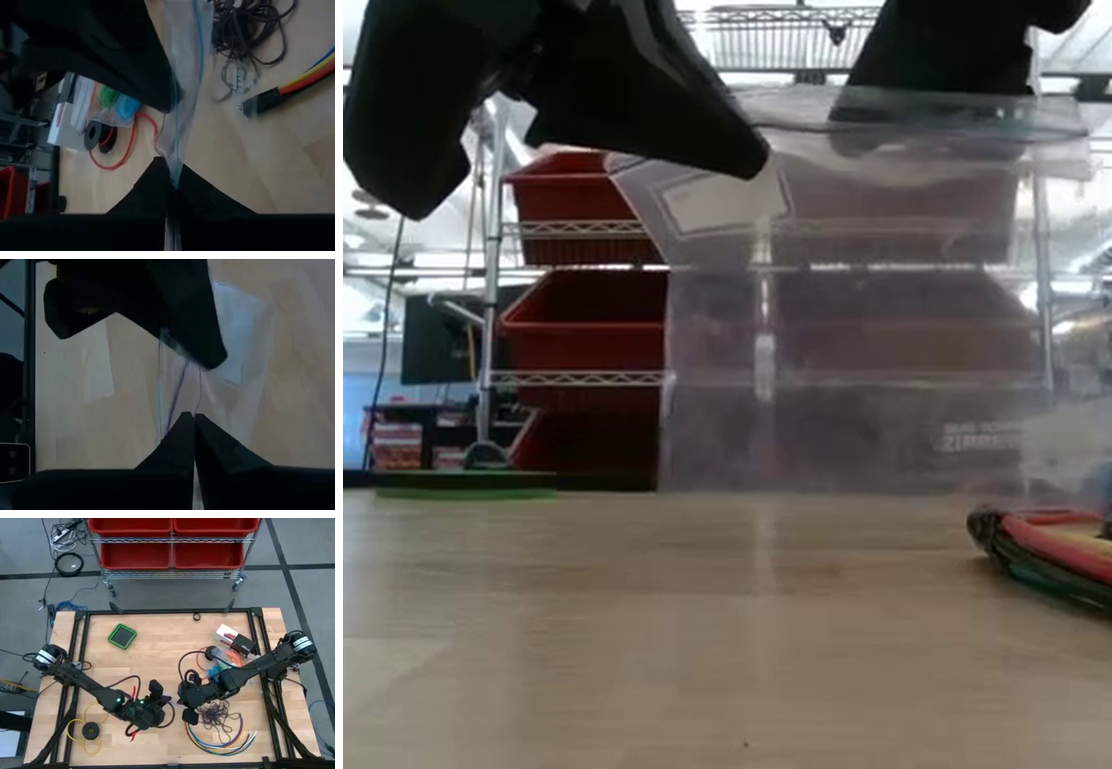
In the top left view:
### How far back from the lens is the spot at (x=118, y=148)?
40 centimeters.

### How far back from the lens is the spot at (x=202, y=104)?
29 centimeters.

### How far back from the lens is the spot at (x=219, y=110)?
27 centimeters.

